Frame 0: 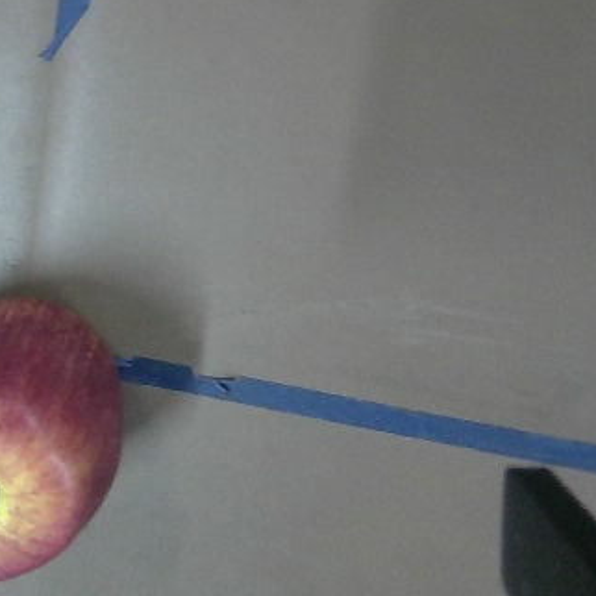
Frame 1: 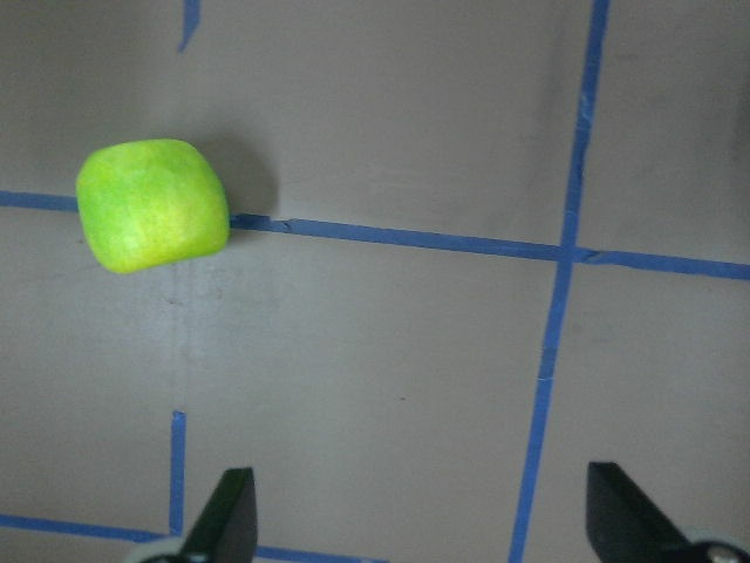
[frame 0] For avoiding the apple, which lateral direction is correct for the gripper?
Right
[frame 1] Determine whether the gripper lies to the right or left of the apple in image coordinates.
Right
